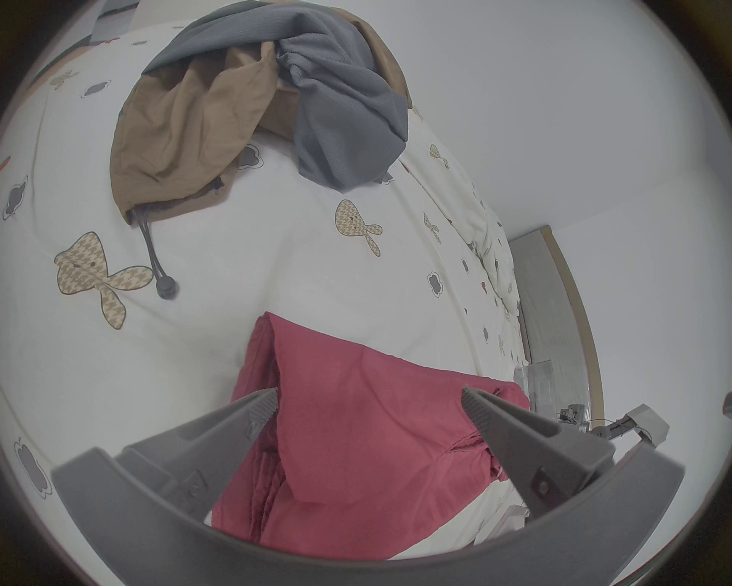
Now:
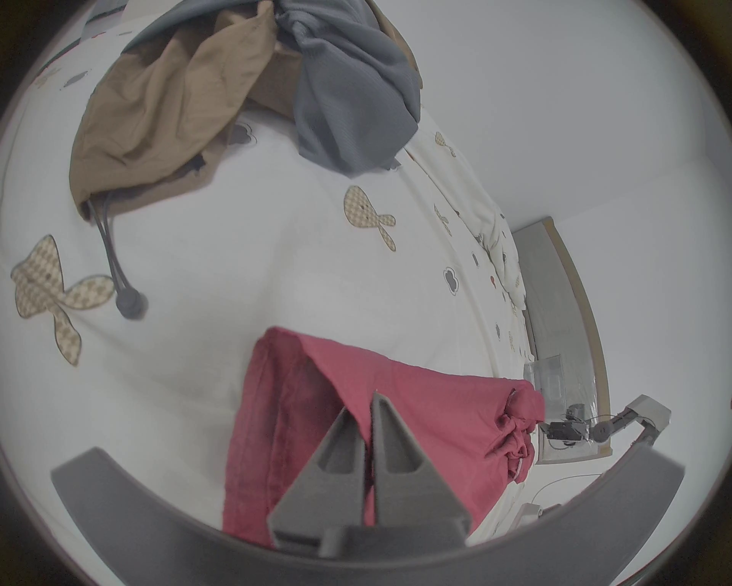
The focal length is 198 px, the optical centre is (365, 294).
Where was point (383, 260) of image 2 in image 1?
[367, 264]
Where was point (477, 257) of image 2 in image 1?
[468, 263]
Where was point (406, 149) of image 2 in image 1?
[401, 162]
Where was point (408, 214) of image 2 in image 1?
[396, 223]
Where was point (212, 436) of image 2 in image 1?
[220, 387]
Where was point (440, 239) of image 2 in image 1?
[426, 246]
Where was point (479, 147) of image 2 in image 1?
[476, 157]
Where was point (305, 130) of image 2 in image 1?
[304, 153]
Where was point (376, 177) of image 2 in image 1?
[367, 190]
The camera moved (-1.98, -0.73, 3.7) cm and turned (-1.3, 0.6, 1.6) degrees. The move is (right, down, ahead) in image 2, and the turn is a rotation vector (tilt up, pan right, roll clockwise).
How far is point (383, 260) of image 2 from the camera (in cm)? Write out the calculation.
Match in image 1: (367, 264)
Lens distortion: small
Corrected for the turn = (367, 264) rotated by (1.3, -0.6, -1.6) degrees = (364, 259)
Shift in x = 364 − 383 = -19 px
Pixels from centre = 364 − 365 = -1 px
Depth = (focal length × move right − pixels from centre × move ahead) ÷ shift = (198 × (-1.98) − (-1) × 3.7) ÷ (-19) = (-392.04 − (-3.7)) ÷ (-19) = -388.34 ÷ (-19) = 20.4 cm
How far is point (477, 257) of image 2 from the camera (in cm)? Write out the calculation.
Match in image 1: (468, 263)
Lens distortion: too large to triangulate
Depth ≈ 51.7 cm
